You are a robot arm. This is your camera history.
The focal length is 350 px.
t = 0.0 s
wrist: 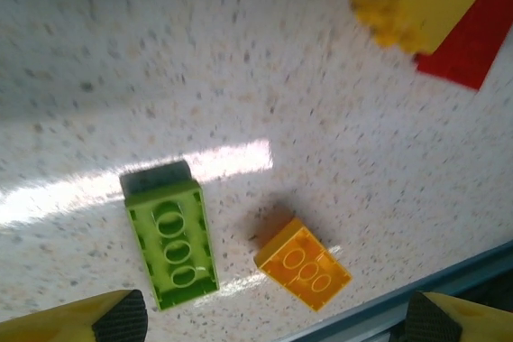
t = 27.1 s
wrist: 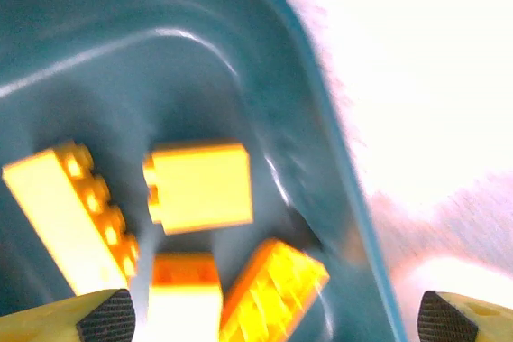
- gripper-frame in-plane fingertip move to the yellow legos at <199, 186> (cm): left 3.3 / up 0.3
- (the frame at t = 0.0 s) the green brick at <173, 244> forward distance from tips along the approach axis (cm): 6.0
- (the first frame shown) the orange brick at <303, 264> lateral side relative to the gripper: right
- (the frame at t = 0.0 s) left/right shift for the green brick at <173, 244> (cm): left 4.7
